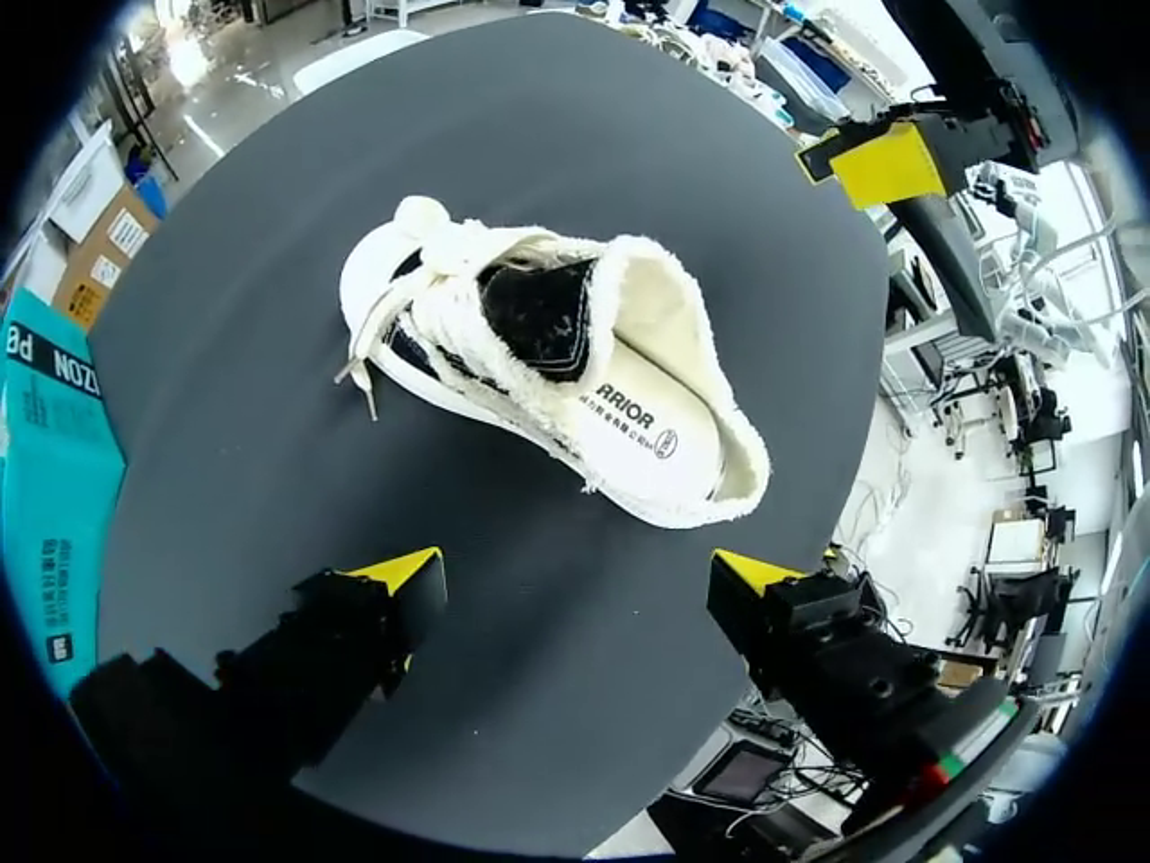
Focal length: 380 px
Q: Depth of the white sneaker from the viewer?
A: roughly 98 millimetres
